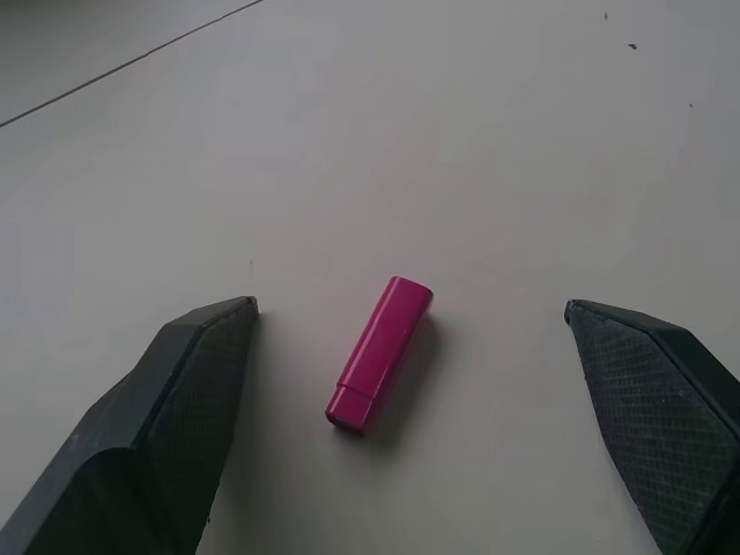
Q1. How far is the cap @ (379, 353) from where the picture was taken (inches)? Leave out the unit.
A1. 3.4

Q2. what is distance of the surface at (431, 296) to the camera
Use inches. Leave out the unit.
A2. 3.7

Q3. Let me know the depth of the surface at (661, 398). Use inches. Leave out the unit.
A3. 2.7

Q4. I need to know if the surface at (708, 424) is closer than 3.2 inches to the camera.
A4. Yes.

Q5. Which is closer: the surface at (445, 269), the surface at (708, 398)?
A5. surface at (708, 398)

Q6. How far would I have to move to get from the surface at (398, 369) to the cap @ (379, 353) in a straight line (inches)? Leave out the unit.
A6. 0.2

